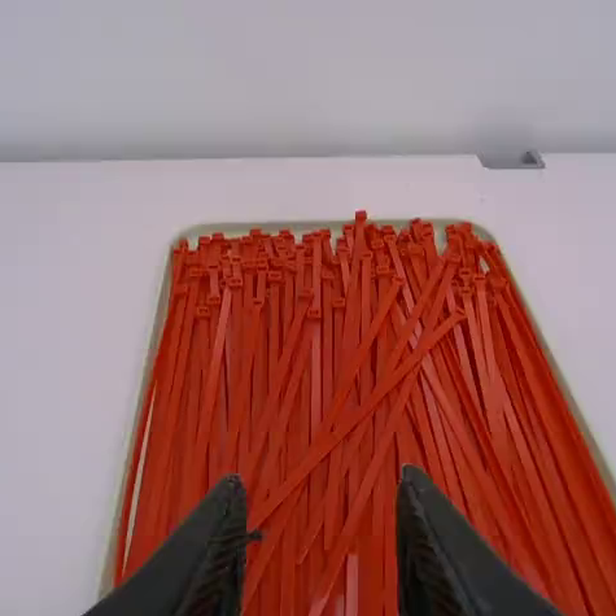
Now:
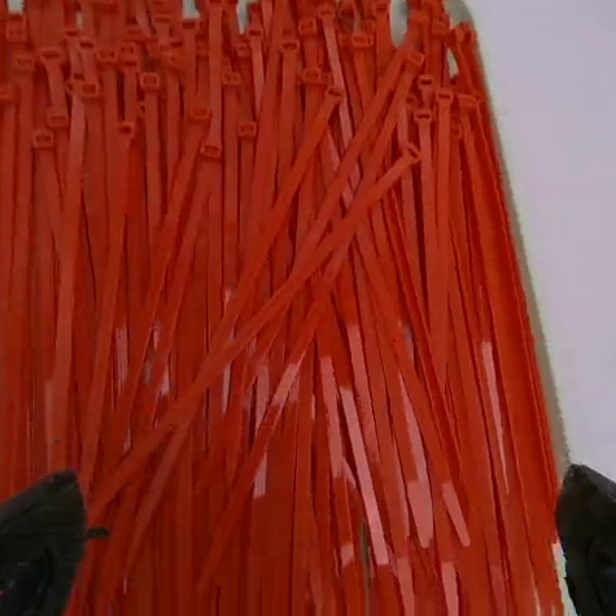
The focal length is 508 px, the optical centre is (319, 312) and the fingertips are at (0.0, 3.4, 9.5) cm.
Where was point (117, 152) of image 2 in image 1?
[250, 317]
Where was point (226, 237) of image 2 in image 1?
[324, 370]
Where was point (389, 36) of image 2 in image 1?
[435, 250]
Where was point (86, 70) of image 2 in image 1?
[234, 272]
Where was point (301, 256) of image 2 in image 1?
[381, 380]
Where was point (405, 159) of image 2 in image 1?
[455, 317]
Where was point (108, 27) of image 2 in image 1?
[248, 253]
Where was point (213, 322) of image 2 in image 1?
[314, 425]
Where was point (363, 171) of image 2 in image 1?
[424, 326]
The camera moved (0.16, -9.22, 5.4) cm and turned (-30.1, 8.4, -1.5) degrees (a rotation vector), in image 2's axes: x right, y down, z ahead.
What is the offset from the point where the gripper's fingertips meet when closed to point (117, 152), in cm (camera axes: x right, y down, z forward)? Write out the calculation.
In image 1: (250, 317)
Lens distortion: small
With the camera's turn undone = (250, 317) rotated by (30.1, -8.4, 1.5) degrees = (157, 15)
Shift in y = 15 - 152 = -137 px
Pixels from centre = 15 - 312 = -297 px
Depth = (focal length * move down - pixels from centre * move ahead) / shift = (508 * (-9.22) - (-297) * 5.4) / (-137) = (-4683.76 - (-1603.8)) / (-137) = -3079.96 / (-137) = 22.5 cm
Right of the camera = (x - centre x) * depth / focal length = (117 - 319) * 22.5 / 508 = -8.9 cm
Down from the camera = (y - centre y) * depth / focal length = (152 - 312) * 22.5 / 508 = -7.1 cm
From the fingertips = (right, down, depth) - fingertips = (-8.9, -7.1, 22.5) - (0.0, 3.4, 9.5) = (-8.9, -10.5, 13.0) cm
Would closing now pinch that exact spot? no
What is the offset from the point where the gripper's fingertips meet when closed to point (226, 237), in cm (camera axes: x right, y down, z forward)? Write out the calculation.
In image 1: (324, 370)
Lens distortion: small
With the camera's turn undone = (324, 370) rotated by (30.1, -8.4, 1.5) degrees = (247, 88)
Shift in y = 88 - 237 = -149 px
Pixels from centre = 88 - 312 = -224 px
Depth = (focal length * move down - pixels from centre * move ahead) / shift = (508 * (-9.22) - (-224) * 5.4) / (-149) = (-4683.76 - (-1209.6)) / (-149) = -3474.16 / (-149) = 23.3 cm
Right of the camera = (x - centre x) * depth / focal length = (226 - 319) * 23.3 / 508 = -4.3 cm
Down from the camera = (y - centre y) * depth / focal length = (237 - 312) * 23.3 / 508 = -3.4 cm
From the fingertips = (right, down, depth) - fingertips = (-4.3, -3.4, 23.3) - (0.0, 3.4, 9.5) = (-4.3, -6.8, 13.8) cm
Would closing now pinch that exact spot? no
